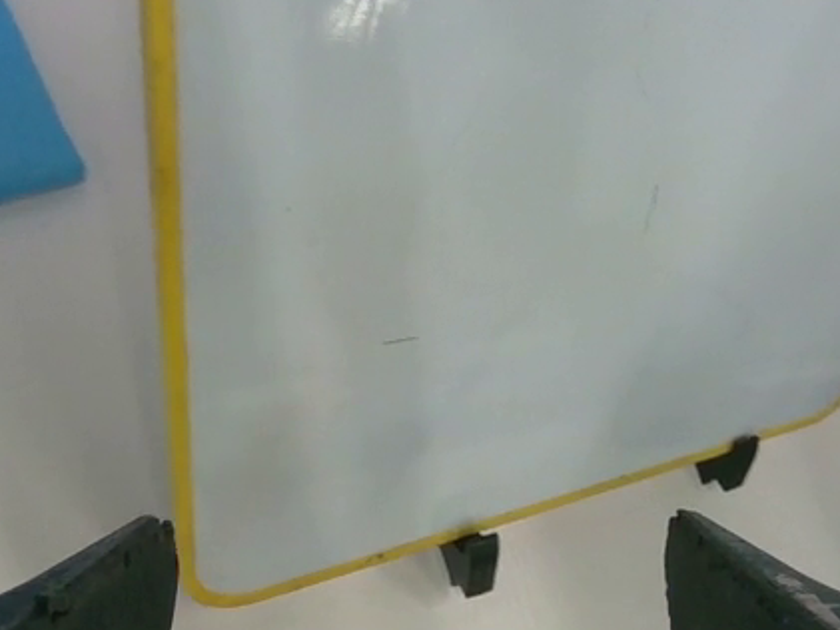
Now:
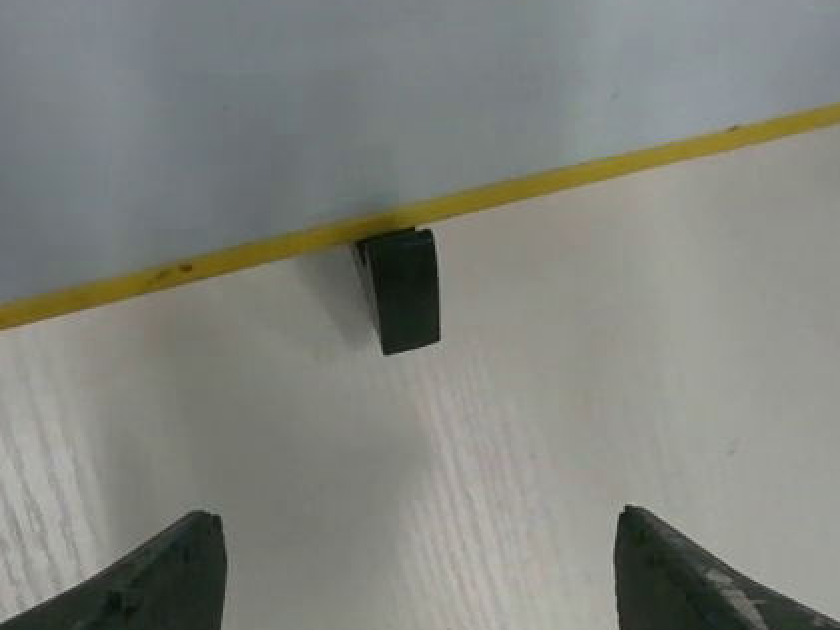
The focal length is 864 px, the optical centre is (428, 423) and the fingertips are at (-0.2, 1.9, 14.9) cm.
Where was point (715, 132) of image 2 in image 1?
[615, 478]
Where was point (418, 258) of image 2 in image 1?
[490, 546]
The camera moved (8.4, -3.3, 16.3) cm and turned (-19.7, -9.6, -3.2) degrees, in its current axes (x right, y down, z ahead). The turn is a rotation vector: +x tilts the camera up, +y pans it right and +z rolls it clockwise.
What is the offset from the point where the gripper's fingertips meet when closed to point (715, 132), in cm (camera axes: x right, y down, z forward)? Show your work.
In image 1: (615, 478)
Lens distortion: small
Corrected for the turn = (615, 478) rotated by (19.7, 9.6, 3.2) degrees = (790, 184)
Shift in x = 790 − 715 = 75 px
Pixels from centre = 790 − 428 = 362 px
Depth = (focal length × move right − pixels from centre × move ahead) ÷ shift = (864 × 8.4 − 362 × 16.3) ÷ 75 = (7257.6 − 5900.6) ÷ 75 = 1357 ÷ 75 = 18.1 cm
Right of the camera = (x − centre x) × depth ÷ focal length = (715 − 428) × 18.1 ÷ 864 = 6.0 cm
Down from the camera = (y − centre y) × depth ÷ focal length = (132 − 423) × 18.1 ÷ 864 = -6.1 cm
Offset = (right, down, depth) − fingertips = (6.0, -6.1, 18.1) − (-0.2, 1.9, 14.9) = (6.2, -8.0, 3.2) cm
Would the fingertips close on that exact spot? no
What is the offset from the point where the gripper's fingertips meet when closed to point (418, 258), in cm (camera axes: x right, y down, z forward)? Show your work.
In image 1: (490, 546)
Lens distortion: small
Corrected for the turn = (490, 546) rotated by (19.7, 9.6, 3.2) degrees = (643, 252)
Shift in x = 643 − 418 = 225 px
Pixels from centre = 643 − 428 = 215 px
Depth = (focal length × move right − pixels from centre × move ahead) ÷ shift = (864 × 8.4 − 215 × 16.3) ÷ 225 = (7257.6 − 3504.5) ÷ 225 = 3753.1 ÷ 225 = 16.7 cm
Right of the camera = (x − centre x) × depth ÷ focal length = (418 − 428) × 16.7 ÷ 864 = -0.2 cm
Down from the camera = (y − centre y) × depth ÷ focal length = (258 − 423) × 16.7 ÷ 864 = -3.2 cm
Offset = (right, down, depth) − fingertips = (-0.2, -3.2, 16.7) − (-0.2, 1.9, 14.9) = (0.0, -5.1, 1.8) cm
Would the fingertips close on that exact spot? no
